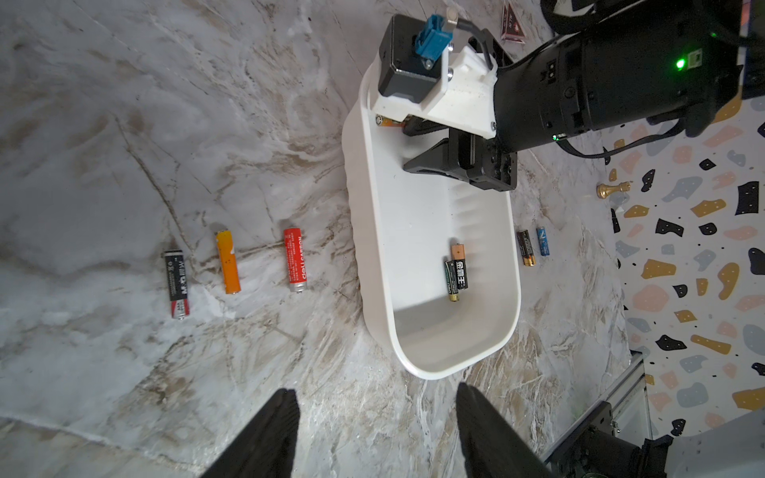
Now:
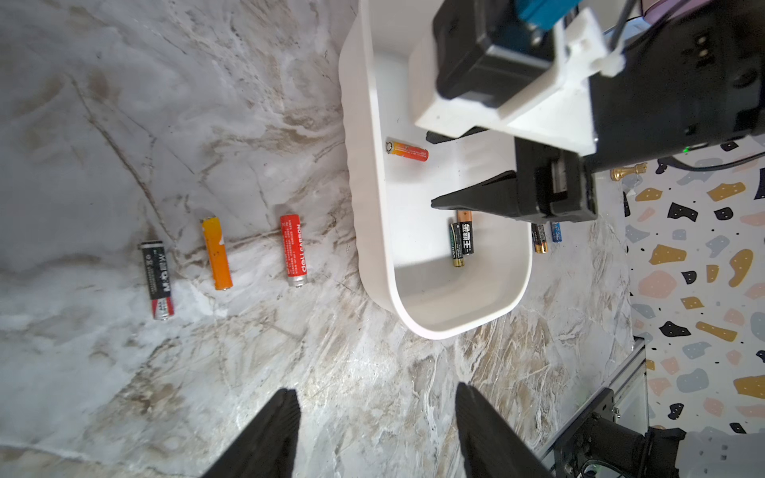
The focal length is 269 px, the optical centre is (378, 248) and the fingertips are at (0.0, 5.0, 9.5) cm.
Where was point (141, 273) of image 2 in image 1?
[163, 278]
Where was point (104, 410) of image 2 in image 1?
[125, 398]
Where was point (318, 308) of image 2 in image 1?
[316, 312]
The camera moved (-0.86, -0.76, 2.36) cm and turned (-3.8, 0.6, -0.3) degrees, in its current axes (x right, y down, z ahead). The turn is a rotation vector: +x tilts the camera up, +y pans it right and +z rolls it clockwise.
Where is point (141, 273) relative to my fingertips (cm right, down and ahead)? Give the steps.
Same point in image 1: (163, 278)
Lens distortion: small
Corrected for the turn = (163, 278) rotated by (3.8, -0.6, 0.3) degrees = (159, 259)
Shift in x = 159 - 141 = 18 px
Pixels from centre = 159 - 378 = -219 px
Depth = (focal length * move right - pixels from centre * move ahead) / shift = (269 * (-0.86) - (-219) * 2.36) / 18 = (-231.34 - (-516.84)) / 18 = 285.5 / 18 = 15.9 cm
Right of the camera = (x - centre x) * depth / focal length = (141 - 378) * 15.9 / 269 = -14.0 cm
Down from the camera = (y - centre y) * depth / focal length = (273 - 248) * 15.9 / 269 = 1.5 cm
From the fingertips = (right, down, depth) - fingertips = (-14.0, 1.5, 15.9) - (0.0, 5.0, 9.5) = (-14.0, -3.5, 6.4) cm
Between the fingers? no
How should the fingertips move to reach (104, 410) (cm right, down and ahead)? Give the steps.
Same point in image 1: (125, 398)
Lens distortion: small
Corrected for the turn = (125, 398) rotated by (3.8, -0.6, 0.3) degrees = (128, 375)
Shift in y = 375 - 410 = -35 px
Pixels from centre = 375 - 248 = 127 px
Depth = (focal length * move down - pixels from centre * move ahead) / shift = (269 * (-0.76) - 127 * 2.36) / (-35) = (-204.44 - 299.72) / (-35) = -504.16 / (-35) = 14.4 cm
Right of the camera ≈ -14.7 cm
Down from the camera ≈ 8.1 cm
From the fingertips = (right, down, depth) - fingertips = (-14.7, 8.1, 14.4) - (0.0, 5.0, 9.5) = (-14.7, 3.1, 4.9) cm
Between the fingers? no
